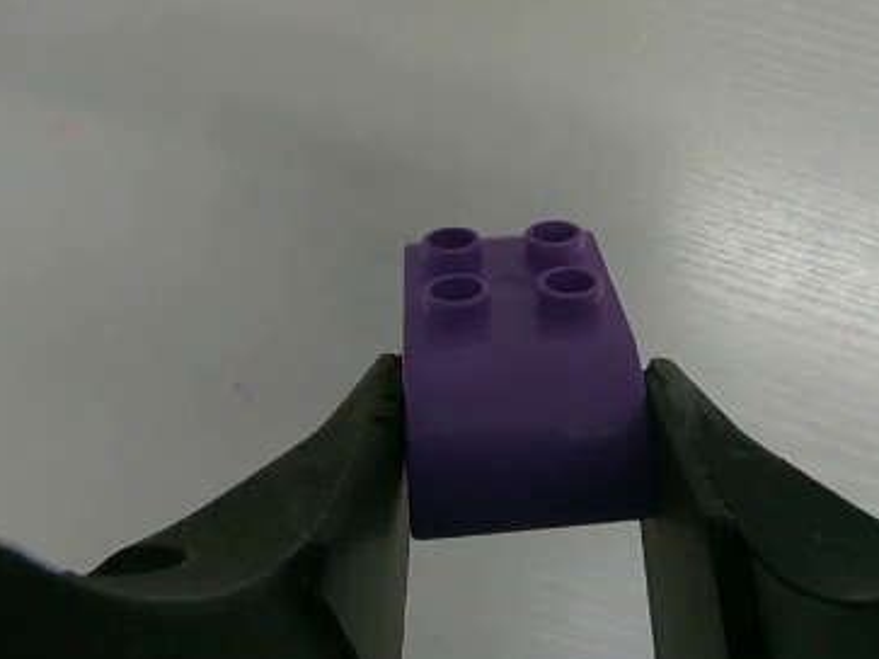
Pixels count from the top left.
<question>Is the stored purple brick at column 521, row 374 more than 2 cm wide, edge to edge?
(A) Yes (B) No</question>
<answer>A</answer>
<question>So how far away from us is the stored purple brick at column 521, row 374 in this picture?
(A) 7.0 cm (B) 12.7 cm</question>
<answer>B</answer>
